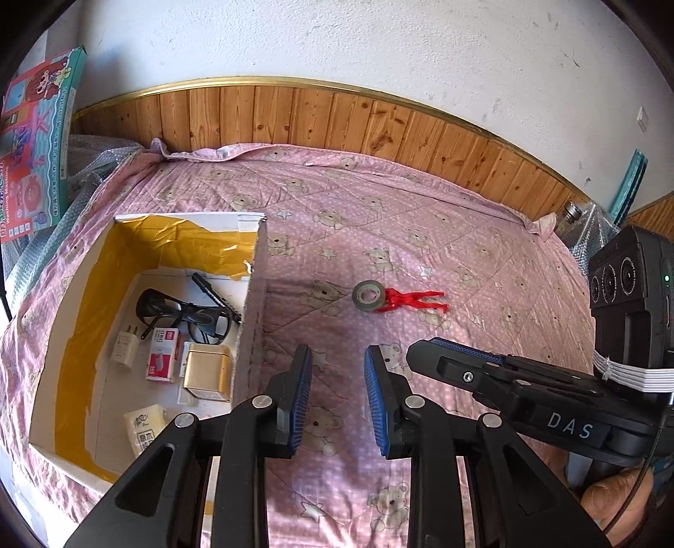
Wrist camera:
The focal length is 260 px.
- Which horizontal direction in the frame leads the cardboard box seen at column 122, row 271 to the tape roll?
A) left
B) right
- B
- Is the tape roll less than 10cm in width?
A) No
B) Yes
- B
